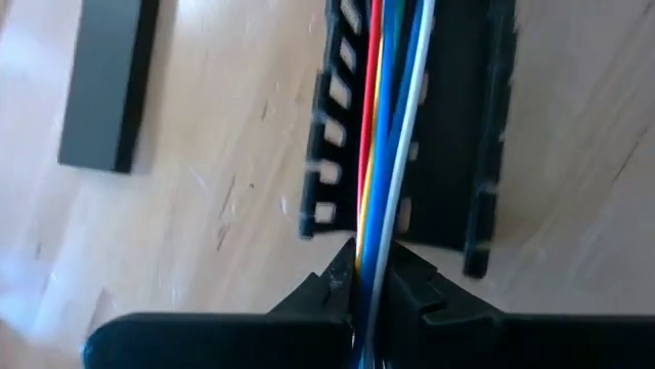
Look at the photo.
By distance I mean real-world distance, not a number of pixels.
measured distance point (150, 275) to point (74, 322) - 0.065 m
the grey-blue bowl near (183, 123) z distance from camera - No grey-blue bowl in view
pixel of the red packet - Red packet not found
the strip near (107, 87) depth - 0.181 m
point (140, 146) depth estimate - 0.181 m
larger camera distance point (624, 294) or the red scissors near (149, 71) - Not in view
